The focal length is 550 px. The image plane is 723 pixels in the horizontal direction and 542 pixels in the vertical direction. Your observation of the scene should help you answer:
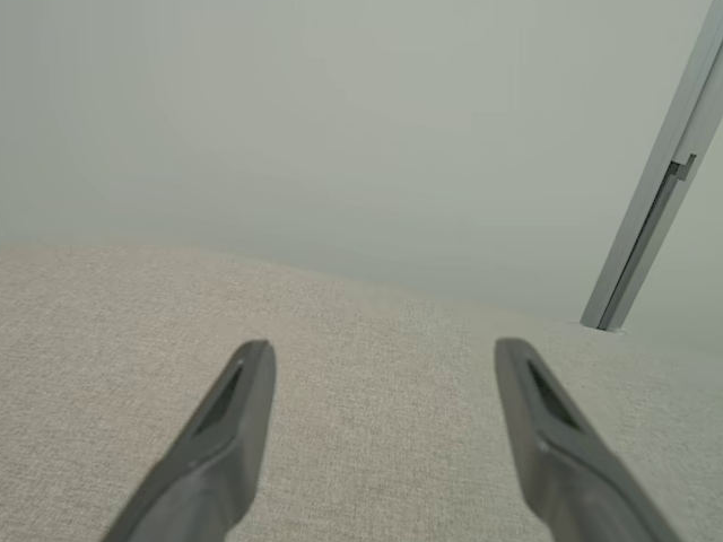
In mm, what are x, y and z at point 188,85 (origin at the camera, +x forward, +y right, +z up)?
(774, -231, 248)

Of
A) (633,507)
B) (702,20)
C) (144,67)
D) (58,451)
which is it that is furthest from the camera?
(144,67)

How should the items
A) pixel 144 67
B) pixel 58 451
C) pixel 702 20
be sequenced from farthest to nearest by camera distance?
pixel 144 67, pixel 702 20, pixel 58 451

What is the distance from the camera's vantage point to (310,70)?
748 mm

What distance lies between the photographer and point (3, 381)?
294 millimetres

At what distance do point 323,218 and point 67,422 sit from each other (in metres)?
0.571

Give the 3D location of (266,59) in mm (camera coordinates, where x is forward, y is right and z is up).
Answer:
(750, -123, 275)

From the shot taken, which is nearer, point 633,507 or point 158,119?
point 633,507

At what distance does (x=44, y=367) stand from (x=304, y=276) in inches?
8.59

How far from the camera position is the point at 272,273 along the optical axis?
474 mm

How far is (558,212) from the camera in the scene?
770 mm

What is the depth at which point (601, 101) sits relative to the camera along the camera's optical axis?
2.344 ft

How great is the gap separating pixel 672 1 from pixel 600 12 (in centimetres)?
8.7

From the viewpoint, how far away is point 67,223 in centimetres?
85.9

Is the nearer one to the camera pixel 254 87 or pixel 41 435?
pixel 41 435

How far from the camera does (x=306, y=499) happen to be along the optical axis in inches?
9.71

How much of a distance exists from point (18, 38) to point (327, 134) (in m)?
0.431

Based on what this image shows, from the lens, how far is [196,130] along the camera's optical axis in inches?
31.26

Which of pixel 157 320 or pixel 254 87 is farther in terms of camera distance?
pixel 254 87

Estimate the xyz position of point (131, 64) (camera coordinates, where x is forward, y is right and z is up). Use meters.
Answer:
(0.774, -0.306, 0.274)

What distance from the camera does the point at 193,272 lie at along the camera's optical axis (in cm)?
45.1

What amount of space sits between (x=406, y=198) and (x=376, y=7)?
0.243 meters

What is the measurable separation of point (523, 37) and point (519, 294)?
0.349 m
